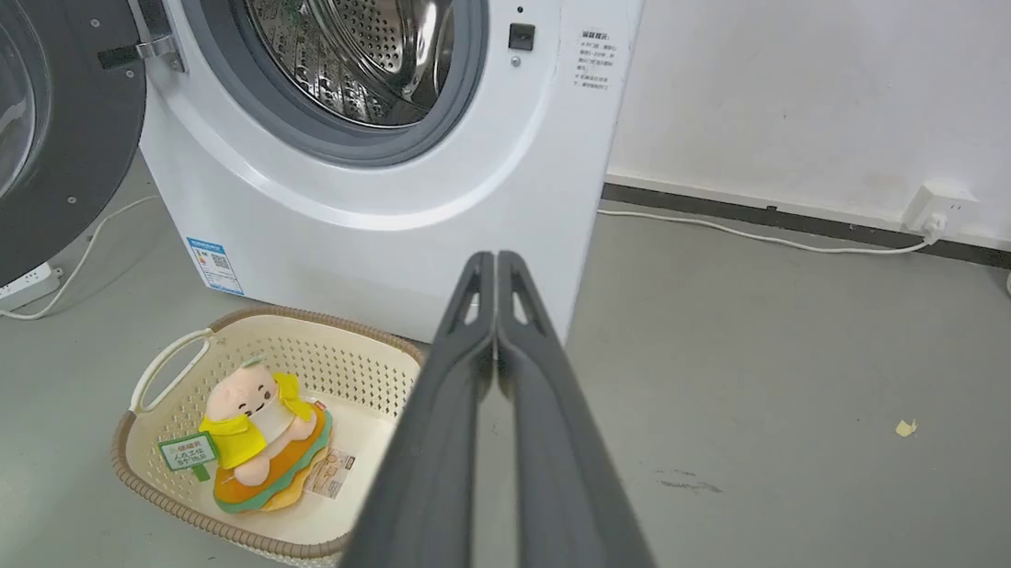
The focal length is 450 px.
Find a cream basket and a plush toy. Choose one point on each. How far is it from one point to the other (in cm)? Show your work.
Cream basket: pixel (358, 365), depth ≈ 58.4 cm
Plush toy: pixel (268, 427), depth ≈ 48.4 cm
Gap in the image plane ≈ 8.2 cm
Depth gap = 58.4 - 48.4 = 10.0 cm
Straight-line distance = sqrt(gap in the image plane^2 + depth gap^2) = sqrt(8.2^2 + 10.0^2) = 12.9 cm
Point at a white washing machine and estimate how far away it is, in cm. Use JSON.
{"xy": [373, 55], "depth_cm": 82.2}
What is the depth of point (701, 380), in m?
0.68
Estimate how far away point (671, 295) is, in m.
0.82
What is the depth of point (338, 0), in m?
0.72
